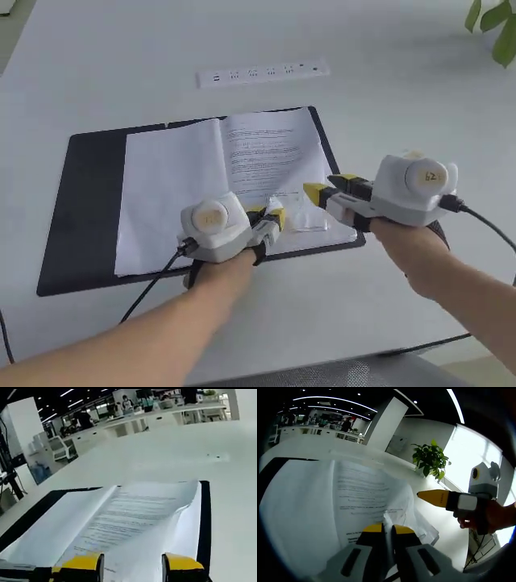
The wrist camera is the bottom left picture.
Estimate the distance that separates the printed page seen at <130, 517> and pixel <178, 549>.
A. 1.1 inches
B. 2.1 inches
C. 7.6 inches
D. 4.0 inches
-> D. 4.0 inches
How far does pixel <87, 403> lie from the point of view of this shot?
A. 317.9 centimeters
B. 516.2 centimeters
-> B. 516.2 centimeters
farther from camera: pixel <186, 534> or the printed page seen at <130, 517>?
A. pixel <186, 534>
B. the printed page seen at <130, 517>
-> B. the printed page seen at <130, 517>
